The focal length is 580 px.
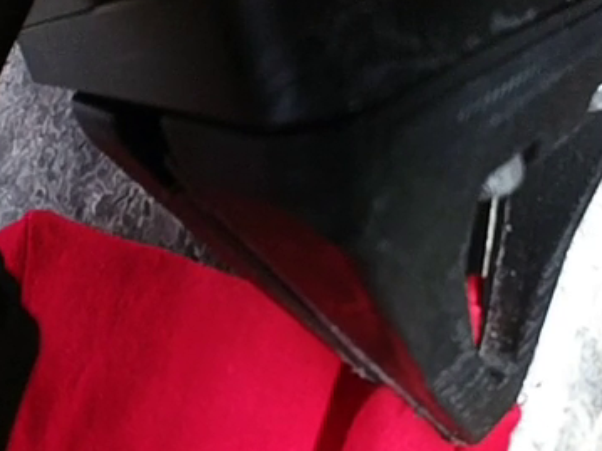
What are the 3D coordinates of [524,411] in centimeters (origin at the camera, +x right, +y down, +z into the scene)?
(4.5, 3.8, 10.7)

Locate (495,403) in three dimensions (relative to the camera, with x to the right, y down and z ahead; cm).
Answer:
(3.1, 2.8, 8.5)

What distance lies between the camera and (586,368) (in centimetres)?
10.9

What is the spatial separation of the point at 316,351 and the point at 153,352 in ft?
0.107

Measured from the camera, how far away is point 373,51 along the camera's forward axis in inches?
1.17

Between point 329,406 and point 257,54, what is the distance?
0.288ft

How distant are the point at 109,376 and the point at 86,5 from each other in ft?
0.278

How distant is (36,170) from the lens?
0.424 ft

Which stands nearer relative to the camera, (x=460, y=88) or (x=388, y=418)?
(x=460, y=88)

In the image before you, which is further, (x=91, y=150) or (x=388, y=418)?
(x=91, y=150)

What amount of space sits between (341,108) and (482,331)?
0.062m

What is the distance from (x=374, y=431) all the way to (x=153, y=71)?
0.079 m

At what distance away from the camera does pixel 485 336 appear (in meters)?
0.083

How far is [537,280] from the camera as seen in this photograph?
7.7cm

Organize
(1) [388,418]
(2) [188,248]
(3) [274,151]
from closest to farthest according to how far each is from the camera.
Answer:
(3) [274,151] < (1) [388,418] < (2) [188,248]

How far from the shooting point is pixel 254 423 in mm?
106

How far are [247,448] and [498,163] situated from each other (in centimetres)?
8.2

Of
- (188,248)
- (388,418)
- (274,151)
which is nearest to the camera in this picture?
(274,151)

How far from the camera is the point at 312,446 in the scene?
104 millimetres

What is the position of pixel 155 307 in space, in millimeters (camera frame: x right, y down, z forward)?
(-30, 16, 113)

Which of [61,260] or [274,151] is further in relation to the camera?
[61,260]

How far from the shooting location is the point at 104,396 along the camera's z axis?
0.109 meters

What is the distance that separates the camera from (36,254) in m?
0.117
